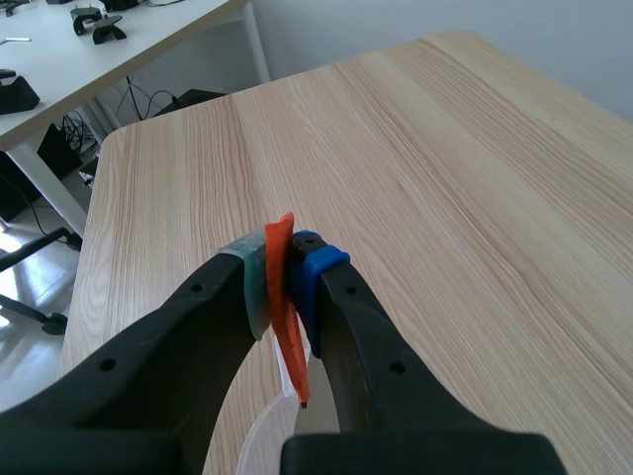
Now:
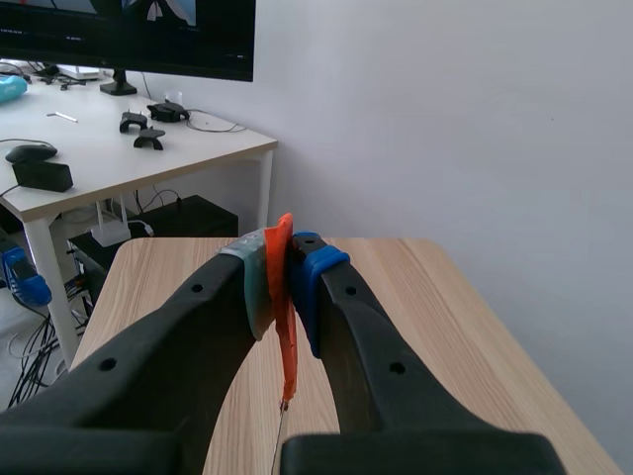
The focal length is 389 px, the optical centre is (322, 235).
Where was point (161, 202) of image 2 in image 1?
[159, 106]
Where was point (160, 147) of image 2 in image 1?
[123, 35]
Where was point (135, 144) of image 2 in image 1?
[96, 41]
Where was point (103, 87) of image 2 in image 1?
[49, 1]
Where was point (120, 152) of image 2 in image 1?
[82, 55]
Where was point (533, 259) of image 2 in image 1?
[600, 18]
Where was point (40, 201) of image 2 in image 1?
[10, 125]
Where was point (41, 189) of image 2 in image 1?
[7, 114]
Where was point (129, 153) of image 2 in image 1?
[92, 52]
